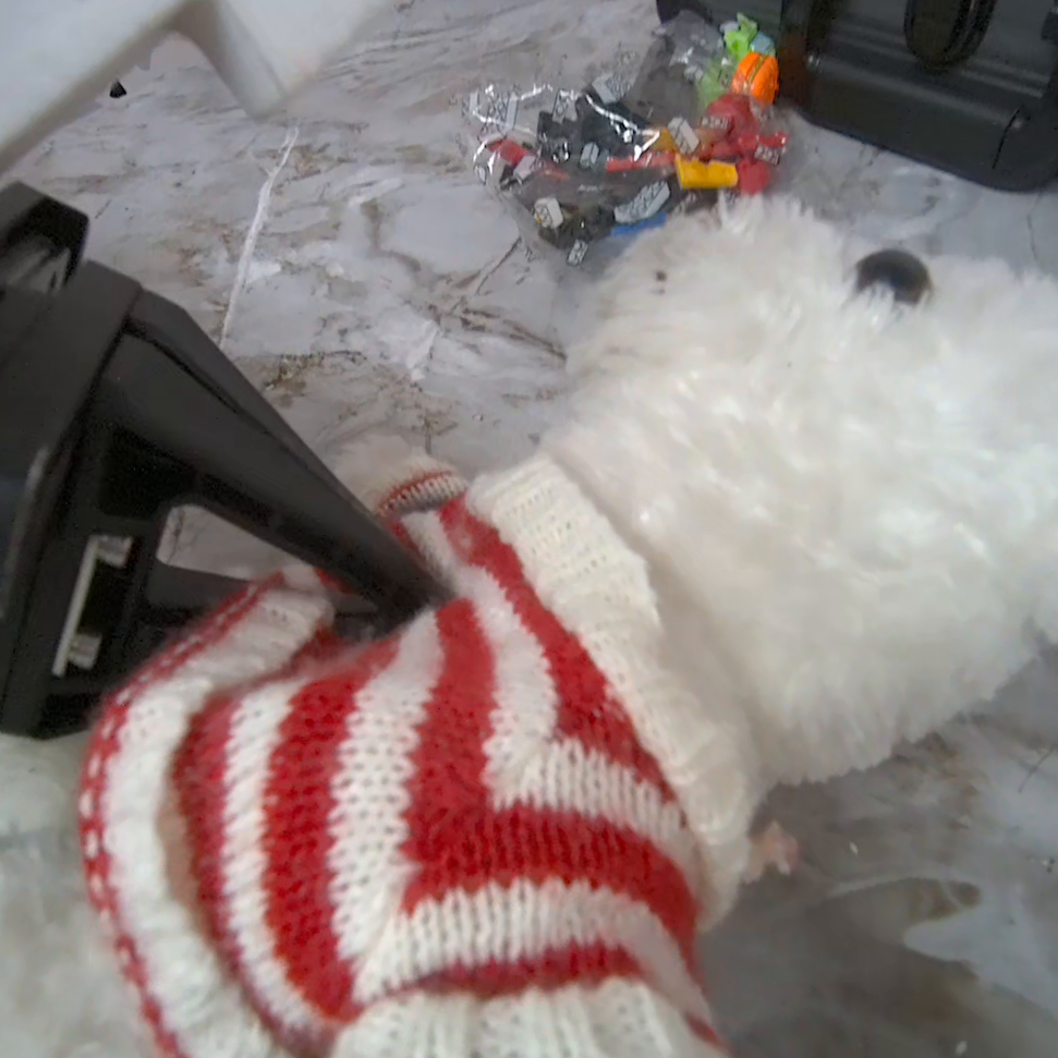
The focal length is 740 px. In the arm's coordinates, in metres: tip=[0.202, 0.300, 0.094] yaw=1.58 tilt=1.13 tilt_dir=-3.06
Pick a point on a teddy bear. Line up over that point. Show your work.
Teddy bear: at (360, 865)
Spot straight below the gripper: (505, 1007)
Gap right in the picture ≈ -0.016 m
Gap up in the picture ≈ 0.014 m
Picture right, in the arm's axes = (cos(yaw), sin(yaw)) = (cos(1.58), sin(1.58)) = (-0.009, 1.000)
Picture up, in the arm's axes = (-sin(yaw), cos(yaw)) = (-1.000, -0.009)
Move = gap right × picture right + gap up × picture up = -0.016 × (-0.009, 1.000) + 0.014 × (-1.000, -0.009) = (-0.014, -0.016) m
New position = tip + move = (0.202, 0.300) + (-0.014, -0.016) = (0.188, 0.284) m
Length of the move = √((-0.014)² + (-0.016)²) = 0.021 m
Lined up before the move (within 0.02 m)? 0.021 ≥ 0.02, so no
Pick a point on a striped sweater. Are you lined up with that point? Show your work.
Striped sweater: at (417, 838)
Spot straight below the gripper: (505, 1007)
Gap right in the picture ≈ -0.009 m
Gap up in the picture ≈ 0.016 m
Picture right, in the arm's axes = (cos(yaw), sin(yaw)) = (cos(1.58), sin(1.58)) = (-0.009, 1.000)
Picture up, in the arm's axes = (-sin(yaw), cos(yaw)) = (-1.000, -0.009)
Move = gap right × picture right + gap up × picture up = -0.009 × (-0.009, 1.000) + 0.016 × (-1.000, -0.009) = (-0.016, -0.009) m
New position = tip + move = (0.202, 0.300) + (-0.016, -0.009) = (0.186, 0.291) m
Length of the move = √((-0.016)² + (-0.009)²) = 0.018 m
Lined up (within 0.02 m)? 0.018 < 0.02, so yes
